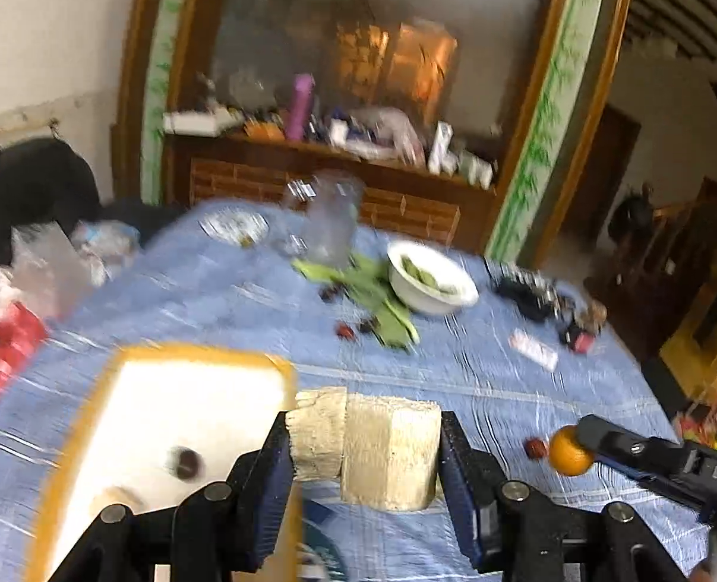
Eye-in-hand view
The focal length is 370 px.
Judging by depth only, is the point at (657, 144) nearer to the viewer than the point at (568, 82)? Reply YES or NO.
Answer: NO
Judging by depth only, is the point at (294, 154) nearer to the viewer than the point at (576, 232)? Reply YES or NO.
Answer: YES
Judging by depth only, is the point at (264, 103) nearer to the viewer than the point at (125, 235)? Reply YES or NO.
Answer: NO
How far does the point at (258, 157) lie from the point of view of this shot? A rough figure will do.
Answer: approx. 1.16 m
